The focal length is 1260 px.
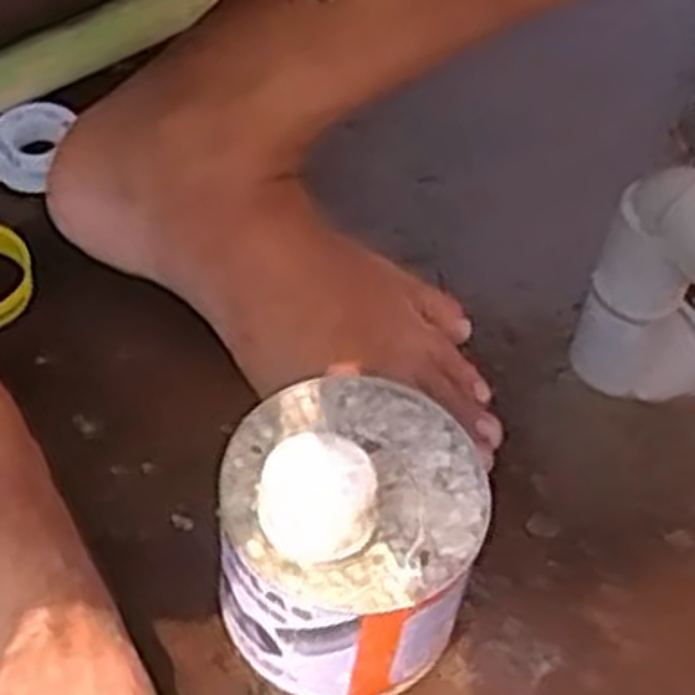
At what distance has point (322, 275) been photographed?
0.564m

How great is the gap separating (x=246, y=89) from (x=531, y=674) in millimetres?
275

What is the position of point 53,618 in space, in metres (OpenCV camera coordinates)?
(-0.112, 0.103, 0.474)

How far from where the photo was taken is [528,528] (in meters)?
0.573

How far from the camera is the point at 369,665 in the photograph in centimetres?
48.4

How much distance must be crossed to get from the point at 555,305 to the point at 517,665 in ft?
0.616

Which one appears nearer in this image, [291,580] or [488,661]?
[291,580]

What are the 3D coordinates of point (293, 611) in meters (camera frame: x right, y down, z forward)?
(-0.020, 0.095, 0.458)

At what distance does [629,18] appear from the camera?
0.760 metres

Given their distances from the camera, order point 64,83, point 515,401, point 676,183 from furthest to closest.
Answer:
point 64,83
point 515,401
point 676,183

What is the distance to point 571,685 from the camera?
1.755 ft

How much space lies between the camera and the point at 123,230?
0.582 metres

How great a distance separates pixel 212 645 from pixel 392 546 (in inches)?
4.31

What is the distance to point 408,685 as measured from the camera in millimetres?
514

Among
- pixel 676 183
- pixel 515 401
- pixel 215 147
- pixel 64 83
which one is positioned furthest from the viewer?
pixel 64 83

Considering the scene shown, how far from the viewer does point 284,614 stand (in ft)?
1.517

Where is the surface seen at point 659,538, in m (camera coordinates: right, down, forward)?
(0.139, 0.085, 0.581)

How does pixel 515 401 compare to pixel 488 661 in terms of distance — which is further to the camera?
pixel 515 401

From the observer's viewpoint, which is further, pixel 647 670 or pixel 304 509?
pixel 647 670

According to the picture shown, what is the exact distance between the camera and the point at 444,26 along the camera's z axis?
0.503m

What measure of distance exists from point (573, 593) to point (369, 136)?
275mm

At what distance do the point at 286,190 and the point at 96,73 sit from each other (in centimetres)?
20.0

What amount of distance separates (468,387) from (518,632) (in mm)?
116
